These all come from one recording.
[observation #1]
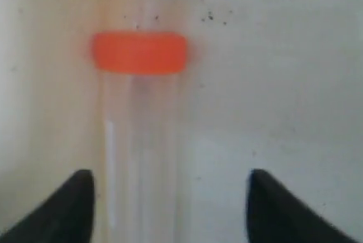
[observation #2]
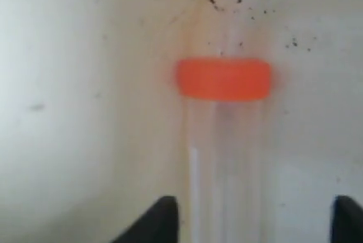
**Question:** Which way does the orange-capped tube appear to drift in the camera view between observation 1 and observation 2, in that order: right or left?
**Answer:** right

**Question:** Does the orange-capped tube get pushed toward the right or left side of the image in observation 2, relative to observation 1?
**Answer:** right

